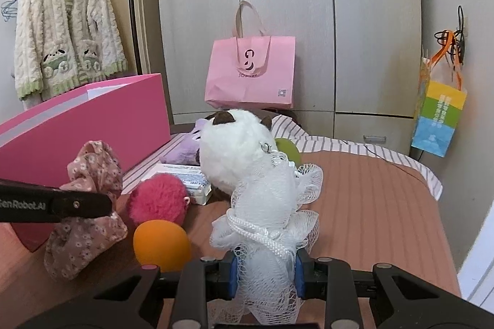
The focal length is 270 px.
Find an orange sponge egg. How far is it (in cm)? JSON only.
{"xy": [162, 243], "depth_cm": 16.3}
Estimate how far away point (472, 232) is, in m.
0.474
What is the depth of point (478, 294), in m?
0.514
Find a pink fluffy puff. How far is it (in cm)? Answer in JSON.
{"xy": [160, 198], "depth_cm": 20.7}
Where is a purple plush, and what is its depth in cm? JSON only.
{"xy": [184, 152], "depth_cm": 30.0}
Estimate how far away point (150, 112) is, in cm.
34.6
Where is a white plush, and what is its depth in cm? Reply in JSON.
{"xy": [230, 147], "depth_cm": 21.6}
